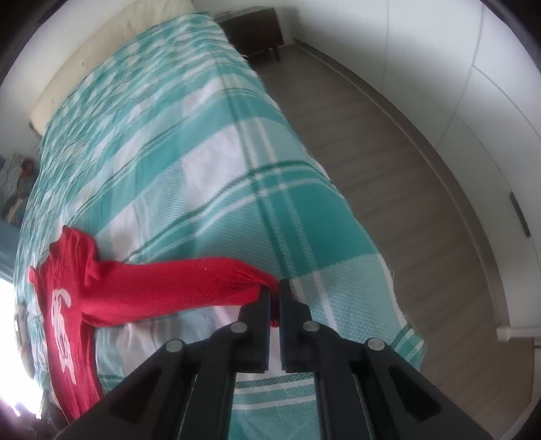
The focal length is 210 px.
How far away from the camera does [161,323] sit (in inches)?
7.36

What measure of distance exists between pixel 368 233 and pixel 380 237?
4.2 cm

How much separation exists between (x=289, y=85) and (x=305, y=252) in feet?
3.930

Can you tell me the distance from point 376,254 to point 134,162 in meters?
0.347

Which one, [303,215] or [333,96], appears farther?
[333,96]

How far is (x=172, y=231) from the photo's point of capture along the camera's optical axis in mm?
201

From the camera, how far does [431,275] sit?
542mm

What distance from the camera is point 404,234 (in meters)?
0.606

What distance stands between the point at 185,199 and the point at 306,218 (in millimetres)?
128

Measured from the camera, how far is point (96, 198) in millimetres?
279

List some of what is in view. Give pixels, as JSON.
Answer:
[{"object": "dark nightstand", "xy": [256, 30]}]

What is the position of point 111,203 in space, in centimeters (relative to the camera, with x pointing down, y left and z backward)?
(-4.7, 26.4, -26.1)

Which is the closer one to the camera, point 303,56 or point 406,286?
point 406,286

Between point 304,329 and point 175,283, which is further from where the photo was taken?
point 175,283

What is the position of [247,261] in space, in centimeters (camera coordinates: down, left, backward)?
(2.3, 2.0, -16.1)

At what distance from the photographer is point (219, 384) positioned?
50mm

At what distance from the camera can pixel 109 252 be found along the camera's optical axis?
23.8cm

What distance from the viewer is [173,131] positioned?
246 millimetres
